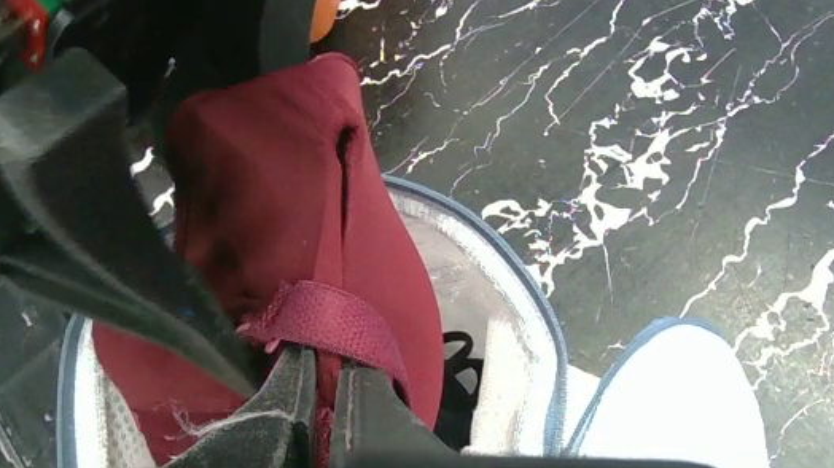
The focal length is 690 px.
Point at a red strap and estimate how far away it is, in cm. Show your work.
Pixel: (319, 317)
Endpoints: (328, 352), (351, 294)
Span in pixels = sqrt((351 - 328)^2 + (352 - 294)^2) = 62 px
Physical span ≈ 1.2 cm
Depth = focal length * physical span / span in pixels = 690 * 1.2 / 62 = 13.4 cm
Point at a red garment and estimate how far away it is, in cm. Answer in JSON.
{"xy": [285, 210], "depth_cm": 14.1}
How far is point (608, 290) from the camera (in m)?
0.337
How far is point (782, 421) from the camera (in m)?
0.298
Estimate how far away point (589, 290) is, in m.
0.339
